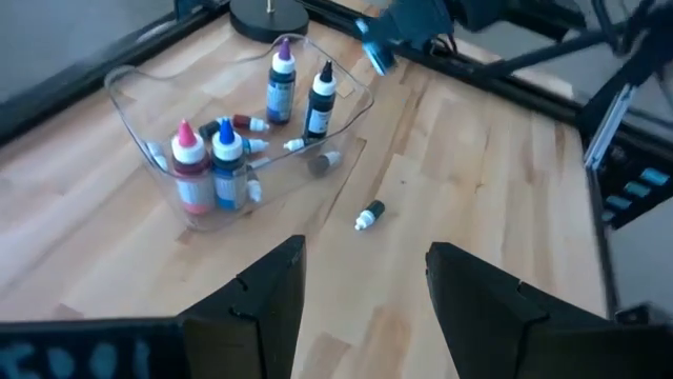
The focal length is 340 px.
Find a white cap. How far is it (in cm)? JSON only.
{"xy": [227, 153], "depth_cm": 32.5}
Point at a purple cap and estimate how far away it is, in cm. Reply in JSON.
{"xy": [284, 54], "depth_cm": 42.4}
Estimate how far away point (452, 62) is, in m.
0.680
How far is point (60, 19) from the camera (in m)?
2.044
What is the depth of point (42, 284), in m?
0.307
